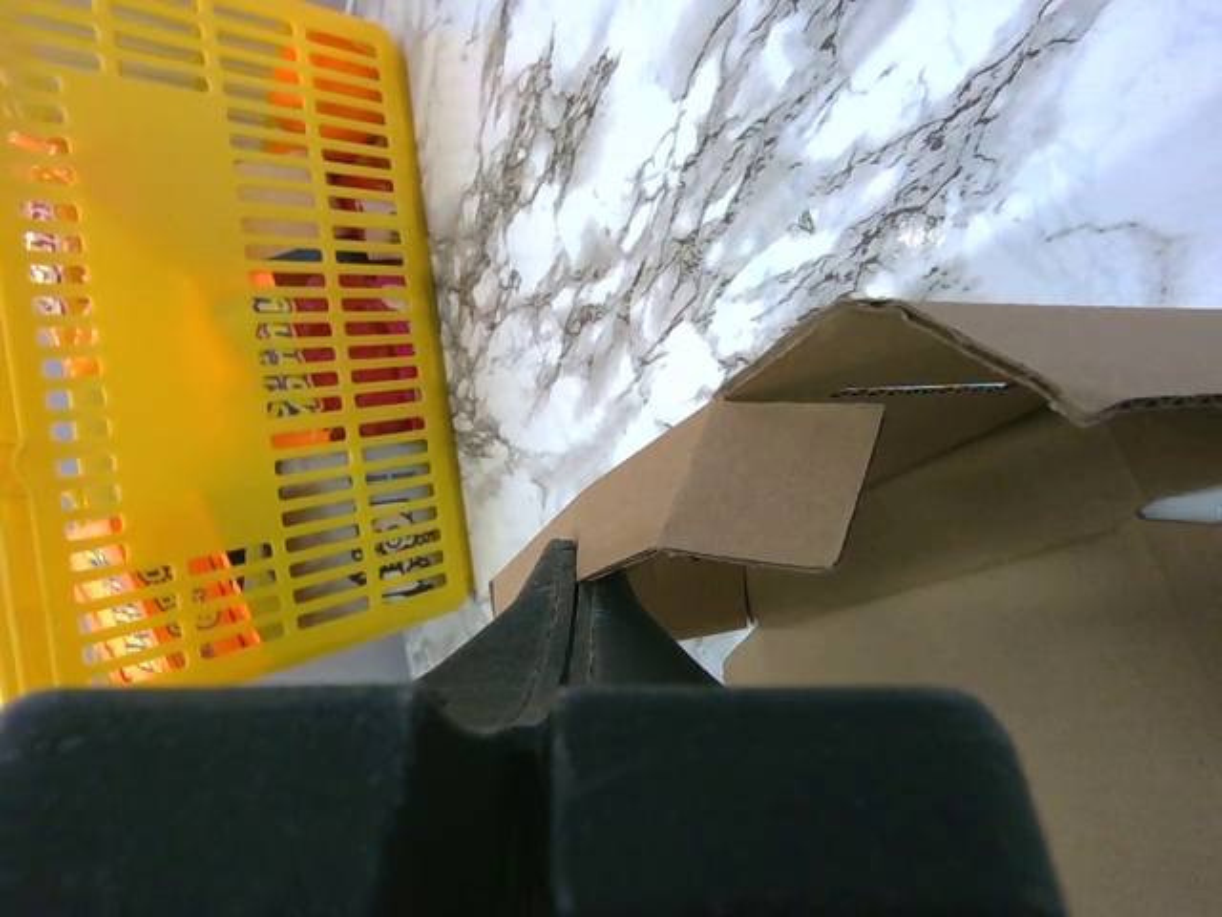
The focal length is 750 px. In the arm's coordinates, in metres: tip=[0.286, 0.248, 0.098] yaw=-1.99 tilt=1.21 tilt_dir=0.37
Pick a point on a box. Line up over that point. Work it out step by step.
Box: pixel (881, 497)
Going straight down, the gripper lands at: (879, 513)
Offset right in the image ~ 0.001 m
Offset up in the image ~ 0.005 m
Image right, in the arm's axes = (cos(yaw), sin(yaw)) = (cos(-1.99), sin(-1.99)) = (-0.407, -0.913)
Image up, in the arm's axes = (-sin(yaw), cos(yaw)) = (0.913, -0.407)
Move = offset right * image right + offset up * image up = 0.001 * (-0.407, -0.913) + 0.005 * (0.913, -0.407) = (0.004, -0.003) m
Target = tip + move = (0.286, 0.248) + (0.004, -0.003) = (0.290, 0.245) m
Distance to move = sqrt(0.004**2 + (-0.003)**2) = 0.005 m
Lined up before moving (within 0.02 m)? 0.005 < 0.02, so yes
